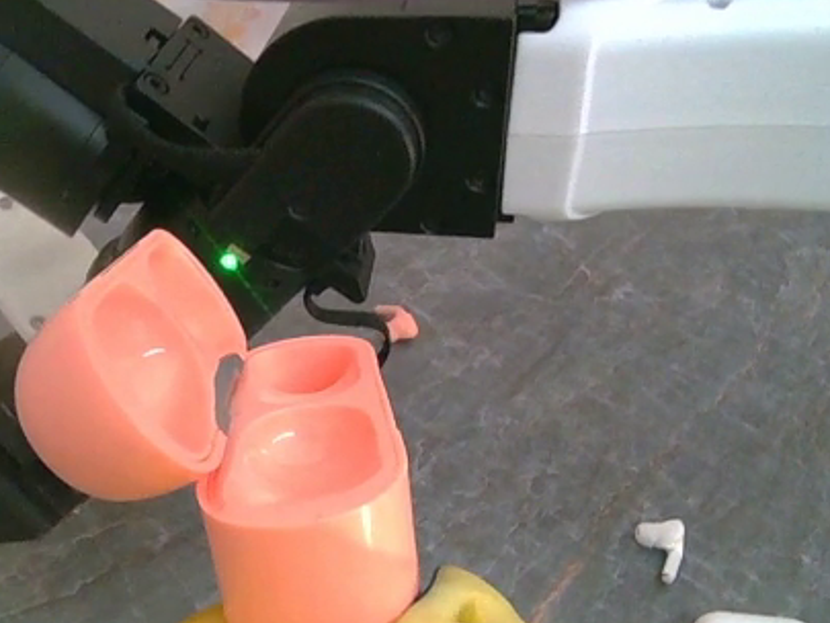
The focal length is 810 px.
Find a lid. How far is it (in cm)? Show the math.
Location: (119, 369)
Endpoints: (71, 302), (212, 470)
Size in the image = sqrt((212 - 71)^2 + (470 - 302)^2) = 219 px
Real size: about 2.1 cm
Distance from the camera = focal length * real size / size in the image = 810 * 2.1 / 219 = 7.8 cm
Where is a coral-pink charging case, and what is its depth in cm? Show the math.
Location: (306, 503)
Endpoints: (87, 285), (409, 604)
Size in the image = sqrt((409 - 87)^2 + (604 - 285)^2) = 453 px
Real size: about 4.5 cm
Distance from the camera = focal length * real size / size in the image = 810 * 4.5 / 453 = 8.0 cm
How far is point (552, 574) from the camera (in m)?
0.380
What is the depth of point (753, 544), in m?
0.407
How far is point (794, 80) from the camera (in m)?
0.174
